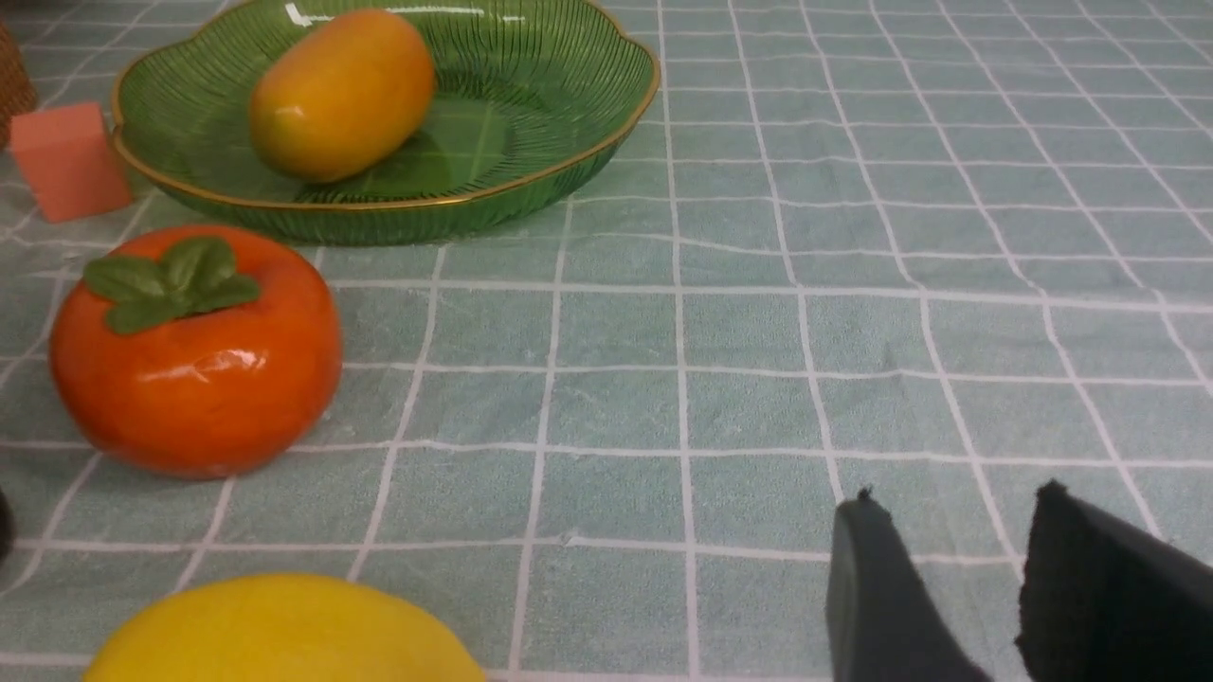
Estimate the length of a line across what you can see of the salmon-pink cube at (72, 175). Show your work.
Real size: about 4.7 cm
Edge pixels: (50, 109), (86, 216)
Apparent size = sqrt((86 - 50)^2 + (216 - 109)^2) = 113 px
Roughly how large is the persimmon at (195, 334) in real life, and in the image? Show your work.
Real size: about 8.2 cm
Edge pixels: (195, 224), (195, 478)
Apparent size = 478 - 224 = 254 px
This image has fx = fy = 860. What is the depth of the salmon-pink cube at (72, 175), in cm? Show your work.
Distance = focal length * real size / apparent size = 860 * 4.7 / 113 = 35.8 cm
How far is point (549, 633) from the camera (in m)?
0.237
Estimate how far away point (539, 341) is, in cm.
32.8
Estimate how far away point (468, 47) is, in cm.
49.0
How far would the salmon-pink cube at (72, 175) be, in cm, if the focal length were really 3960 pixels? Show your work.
Distance = focal length * real size / apparent size = 3960 * 4.7 / 113 = 164.7 cm
